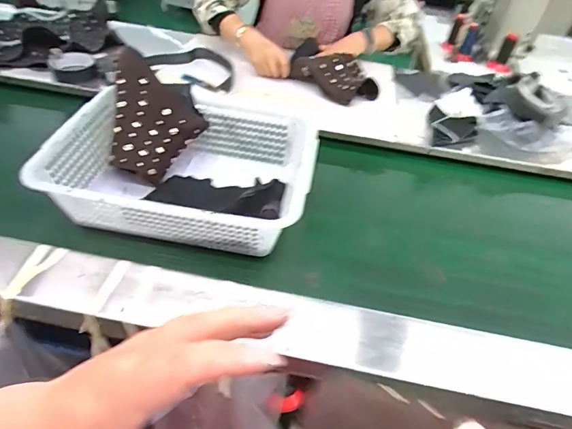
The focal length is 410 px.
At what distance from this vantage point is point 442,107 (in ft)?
3.007

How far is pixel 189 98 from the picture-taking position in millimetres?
726

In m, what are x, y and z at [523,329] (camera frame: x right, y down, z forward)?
(0.350, 0.169, 0.600)

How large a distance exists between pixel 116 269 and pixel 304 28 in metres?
0.809

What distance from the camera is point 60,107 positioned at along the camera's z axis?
0.824 m

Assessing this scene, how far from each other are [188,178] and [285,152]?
0.607 feet

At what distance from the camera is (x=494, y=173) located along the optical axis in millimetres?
856

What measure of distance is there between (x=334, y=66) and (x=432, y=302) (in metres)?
0.609

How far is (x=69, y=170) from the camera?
0.619m

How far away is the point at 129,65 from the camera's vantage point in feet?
2.387

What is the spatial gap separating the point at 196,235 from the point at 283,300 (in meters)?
0.162

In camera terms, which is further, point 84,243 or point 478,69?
point 478,69

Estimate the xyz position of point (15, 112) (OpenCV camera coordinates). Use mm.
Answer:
(-566, -213, 851)

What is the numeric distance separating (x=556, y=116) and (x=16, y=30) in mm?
1222

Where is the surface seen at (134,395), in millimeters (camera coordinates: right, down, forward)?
(-69, 83, 186)

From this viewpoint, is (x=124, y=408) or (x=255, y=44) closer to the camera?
(x=124, y=408)

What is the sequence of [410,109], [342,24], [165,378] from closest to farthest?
1. [165,378]
2. [410,109]
3. [342,24]

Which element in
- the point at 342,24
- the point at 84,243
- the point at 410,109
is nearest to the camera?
the point at 84,243

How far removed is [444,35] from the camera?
1.264 m

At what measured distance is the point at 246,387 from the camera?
50.9cm

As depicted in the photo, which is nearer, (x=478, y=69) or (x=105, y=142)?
(x=105, y=142)

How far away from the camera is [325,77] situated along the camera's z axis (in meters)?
0.973

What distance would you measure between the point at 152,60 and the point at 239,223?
23.01 inches
